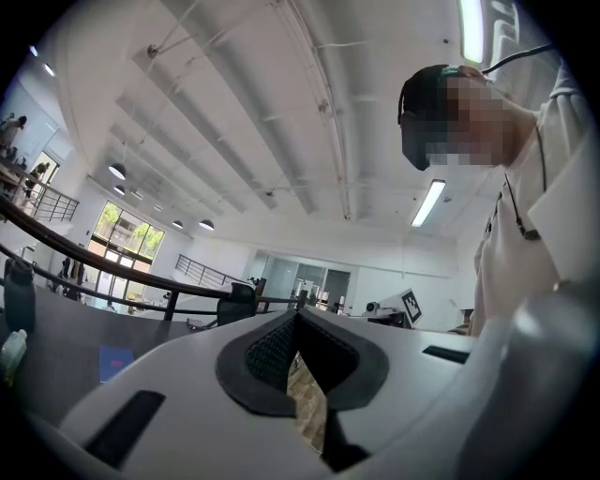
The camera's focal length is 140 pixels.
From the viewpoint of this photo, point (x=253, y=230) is 4.95 m away.
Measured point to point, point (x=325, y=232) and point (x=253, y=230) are 2.61 m apart.
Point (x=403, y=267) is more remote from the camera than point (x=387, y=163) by 0.68 m.
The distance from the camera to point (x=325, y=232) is 3.90 m.
